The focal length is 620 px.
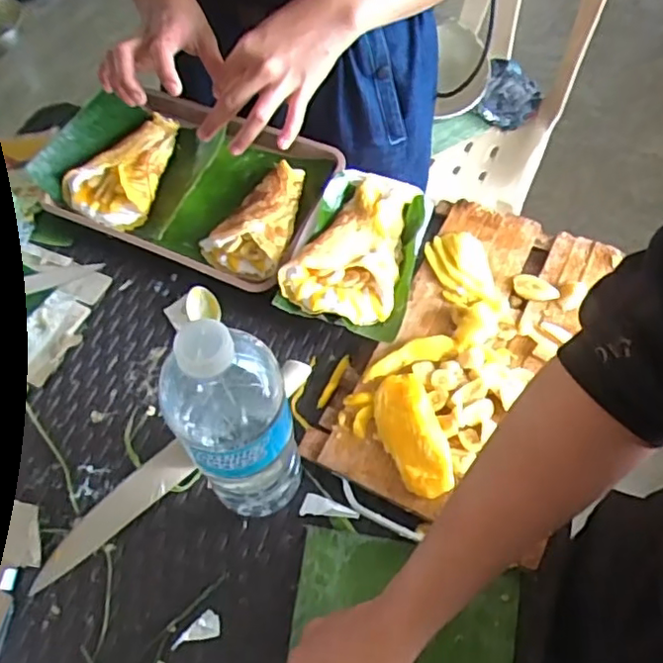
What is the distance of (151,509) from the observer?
21.12 inches

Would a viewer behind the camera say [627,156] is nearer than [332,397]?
No

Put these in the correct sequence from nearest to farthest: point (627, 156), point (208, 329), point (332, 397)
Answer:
point (208, 329) < point (332, 397) < point (627, 156)

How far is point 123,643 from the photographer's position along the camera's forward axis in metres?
0.487

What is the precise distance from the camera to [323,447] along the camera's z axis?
54.9 centimetres

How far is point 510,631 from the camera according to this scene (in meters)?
0.488

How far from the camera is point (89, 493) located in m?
0.544

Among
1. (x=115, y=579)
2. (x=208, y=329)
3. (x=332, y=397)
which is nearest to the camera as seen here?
(x=208, y=329)

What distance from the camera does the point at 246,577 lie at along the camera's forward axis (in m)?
0.514

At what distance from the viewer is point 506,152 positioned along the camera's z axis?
3.659 feet

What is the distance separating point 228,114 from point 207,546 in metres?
0.361

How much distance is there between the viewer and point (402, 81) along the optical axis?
2.190 feet

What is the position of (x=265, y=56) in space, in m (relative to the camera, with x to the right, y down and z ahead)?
(-0.052, -0.216, 0.490)

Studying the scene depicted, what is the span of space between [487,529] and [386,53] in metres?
0.488

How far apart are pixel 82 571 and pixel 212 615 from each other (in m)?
0.115

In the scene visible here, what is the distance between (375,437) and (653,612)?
240 mm

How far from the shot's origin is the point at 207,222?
0.676m

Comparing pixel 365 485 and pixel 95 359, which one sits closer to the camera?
pixel 365 485

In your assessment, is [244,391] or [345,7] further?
[345,7]

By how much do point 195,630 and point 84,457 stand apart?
179 mm

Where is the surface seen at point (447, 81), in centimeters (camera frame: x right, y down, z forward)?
(23.1, -49.7, 123.6)

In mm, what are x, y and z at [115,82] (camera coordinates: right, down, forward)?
(-178, -205, 511)

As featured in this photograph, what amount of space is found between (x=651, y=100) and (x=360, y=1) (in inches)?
56.68
